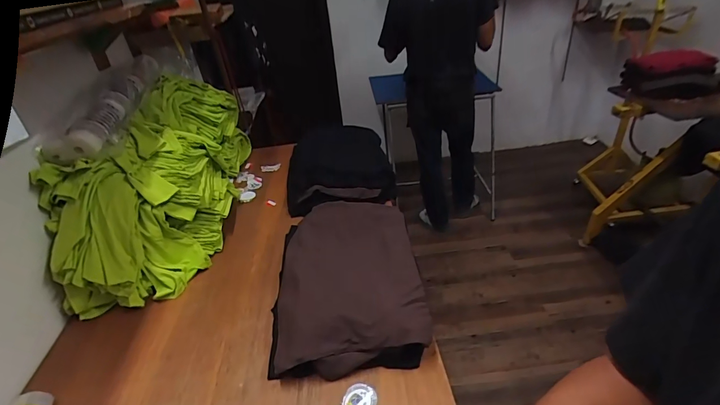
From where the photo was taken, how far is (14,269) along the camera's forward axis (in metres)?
0.909

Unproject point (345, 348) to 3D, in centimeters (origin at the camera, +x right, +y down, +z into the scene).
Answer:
(-2.9, 29.4, 77.0)

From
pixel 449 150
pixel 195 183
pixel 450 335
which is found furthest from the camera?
pixel 449 150

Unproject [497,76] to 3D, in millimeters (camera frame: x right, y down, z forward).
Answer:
(882, -810, 2454)

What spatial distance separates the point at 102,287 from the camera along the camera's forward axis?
0.934 metres

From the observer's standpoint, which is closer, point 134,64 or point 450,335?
point 134,64

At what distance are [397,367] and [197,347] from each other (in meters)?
0.460

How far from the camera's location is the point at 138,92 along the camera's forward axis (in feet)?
4.029

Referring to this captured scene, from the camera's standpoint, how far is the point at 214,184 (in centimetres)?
120.2

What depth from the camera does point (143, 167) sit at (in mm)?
1014

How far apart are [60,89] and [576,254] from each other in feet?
7.994

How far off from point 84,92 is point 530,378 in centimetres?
186.0

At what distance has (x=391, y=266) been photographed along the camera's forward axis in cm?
97.1

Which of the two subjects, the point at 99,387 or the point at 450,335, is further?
the point at 450,335

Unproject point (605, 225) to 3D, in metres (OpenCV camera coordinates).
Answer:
(1.391, 0.130, 2.169)

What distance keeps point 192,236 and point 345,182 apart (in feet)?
1.607

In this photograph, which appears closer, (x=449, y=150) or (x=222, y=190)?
(x=222, y=190)

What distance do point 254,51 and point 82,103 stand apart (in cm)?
110.4

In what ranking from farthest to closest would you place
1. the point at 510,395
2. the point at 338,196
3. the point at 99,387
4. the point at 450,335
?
the point at 450,335 → the point at 510,395 → the point at 338,196 → the point at 99,387

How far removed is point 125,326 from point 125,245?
0.648 ft

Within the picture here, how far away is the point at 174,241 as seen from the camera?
1065 millimetres

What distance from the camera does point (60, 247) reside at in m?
0.923

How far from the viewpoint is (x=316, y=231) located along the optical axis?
40.91 inches
